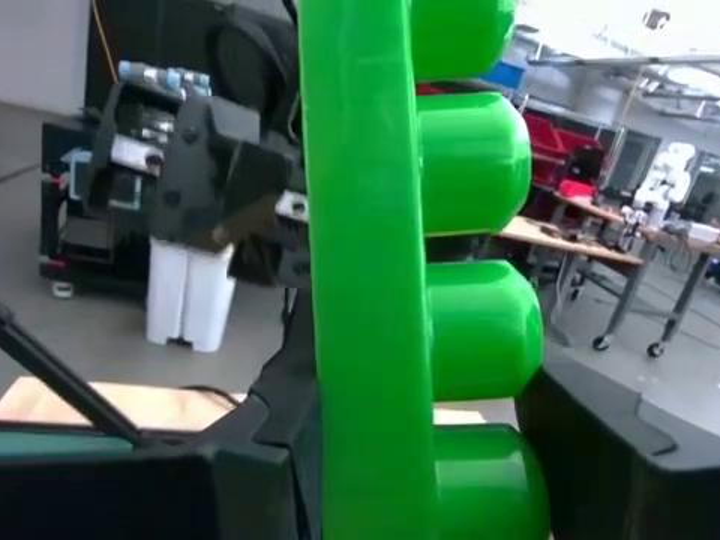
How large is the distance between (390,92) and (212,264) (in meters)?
2.19

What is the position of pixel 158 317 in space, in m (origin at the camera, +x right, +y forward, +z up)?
(-0.927, 2.280, -0.218)

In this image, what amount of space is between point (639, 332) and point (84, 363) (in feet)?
13.30

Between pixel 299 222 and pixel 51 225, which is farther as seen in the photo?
pixel 51 225

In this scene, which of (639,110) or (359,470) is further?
(639,110)

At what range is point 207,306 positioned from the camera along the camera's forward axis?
2259 mm

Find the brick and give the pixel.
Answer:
[419,285]

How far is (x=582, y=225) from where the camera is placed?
13.019 feet

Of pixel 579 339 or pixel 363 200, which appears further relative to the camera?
pixel 579 339

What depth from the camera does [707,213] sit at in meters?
4.74

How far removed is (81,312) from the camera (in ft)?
7.94

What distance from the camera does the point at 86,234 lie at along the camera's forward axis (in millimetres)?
2522

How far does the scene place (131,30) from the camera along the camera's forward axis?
154.24 inches

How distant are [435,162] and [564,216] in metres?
4.51

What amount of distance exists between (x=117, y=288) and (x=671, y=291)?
4571 millimetres

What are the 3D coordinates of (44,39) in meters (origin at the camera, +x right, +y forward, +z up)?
(-2.862, 4.532, 2.092)

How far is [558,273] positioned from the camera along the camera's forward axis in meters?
4.26

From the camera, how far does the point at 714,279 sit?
5.73 m
